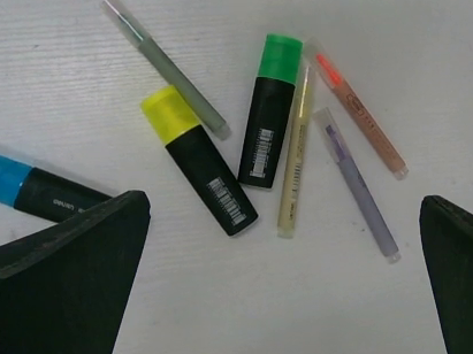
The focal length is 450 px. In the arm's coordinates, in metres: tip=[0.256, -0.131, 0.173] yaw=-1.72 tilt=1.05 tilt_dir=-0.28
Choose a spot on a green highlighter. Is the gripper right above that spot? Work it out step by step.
Green highlighter: at (275, 77)
Going straight down, the gripper lands at: (237, 211)
Error right in the picture ≈ 0.022 m
Error up in the picture ≈ 0.089 m
Picture right, in the arm's axes = (cos(yaw), sin(yaw)) = (cos(-1.72), sin(-1.72)) = (-0.149, -0.989)
Picture up, in the arm's axes = (-sin(yaw), cos(yaw)) = (0.989, -0.149)
Move = error right · picture right + error up · picture up = 0.022 · (-0.149, -0.989) + 0.089 · (0.989, -0.149) = (0.085, -0.035) m
Goal = tip + move = (0.256, -0.131) + (0.085, -0.035) = (0.341, -0.166) m
Length of the move = √(0.085² + (-0.035)²) = 0.092 m
Lined up (within 0.02 m)? 0.092 ≥ 0.02, so no
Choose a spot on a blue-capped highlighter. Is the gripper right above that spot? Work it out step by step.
Blue-capped highlighter: at (22, 186)
Going straight down, the gripper lands at: (237, 211)
Error right in the picture ≈ -0.128 m
Error up in the picture ≈ 0.012 m
Picture right, in the arm's axes = (cos(yaw), sin(yaw)) = (cos(-1.72), sin(-1.72)) = (-0.149, -0.989)
Picture up, in the arm's axes = (-sin(yaw), cos(yaw)) = (0.989, -0.149)
Move = error right · picture right + error up · picture up = -0.128 · (-0.149, -0.989) + 0.012 · (0.989, -0.149) = (0.031, 0.125) m
Goal = tip + move = (0.256, -0.131) + (0.031, 0.125) = (0.287, -0.006) m
Length of the move = √(0.031² + 0.125²) = 0.129 m
Lined up (within 0.02 m)? 0.129 ≥ 0.02, so no
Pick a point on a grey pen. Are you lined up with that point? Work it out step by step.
Grey pen: at (122, 17)
Going straight down, the gripper lands at: (237, 211)
Error right in the picture ≈ -0.080 m
Error up in the picture ≈ 0.126 m
Picture right, in the arm's axes = (cos(yaw), sin(yaw)) = (cos(-1.72), sin(-1.72)) = (-0.149, -0.989)
Picture up, in the arm's axes = (-sin(yaw), cos(yaw)) = (0.989, -0.149)
Move = error right · picture right + error up · picture up = -0.080 · (-0.149, -0.989) + 0.126 · (0.989, -0.149) = (0.137, 0.060) m
Goal = tip + move = (0.256, -0.131) + (0.137, 0.060) = (0.393, -0.071) m
Length of the move = √(0.137² + 0.060²) = 0.150 m
Lined up (within 0.02 m)? 0.150 ≥ 0.02, so no
